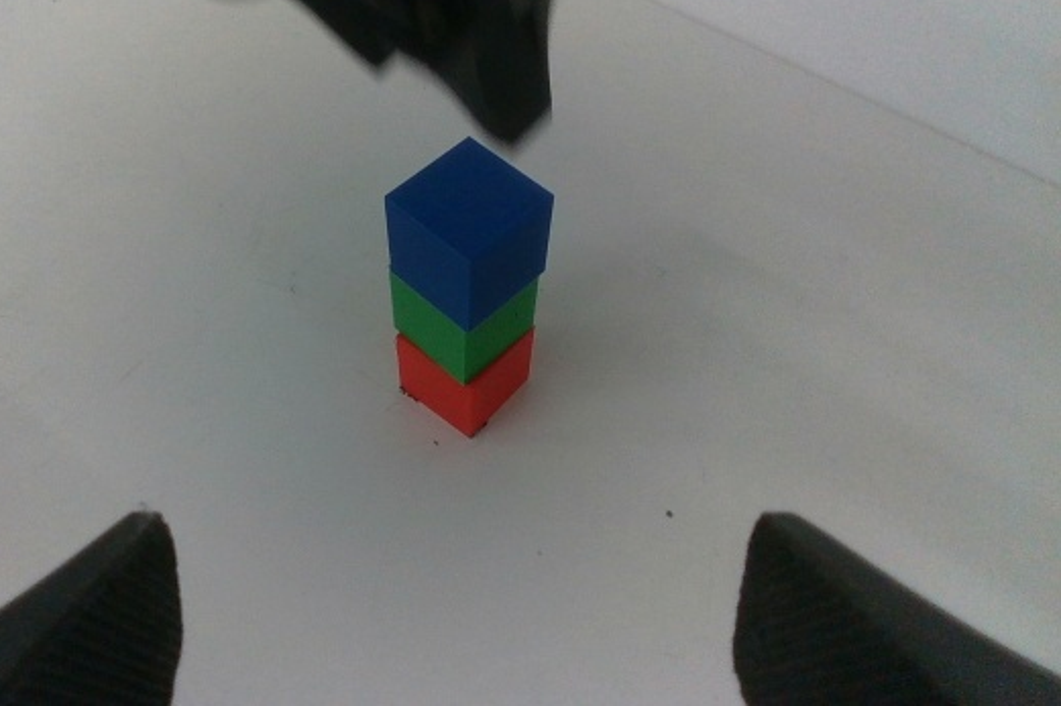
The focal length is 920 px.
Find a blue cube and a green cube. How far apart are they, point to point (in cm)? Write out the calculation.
Blue cube: at (471, 210), depth ≈ 36.7 cm
Green cube: at (461, 348), depth ≈ 40.6 cm
Difference in the image plane ≈ 5.6 cm
Depth difference = 40.6 - 36.7 = 3.9 cm
Distance = √(difference in the image plane² + depth difference²) = √(5.6² + 3.9²) = 6.8 cm
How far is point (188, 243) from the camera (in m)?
0.552
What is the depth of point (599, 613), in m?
0.422
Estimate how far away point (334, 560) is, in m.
0.440
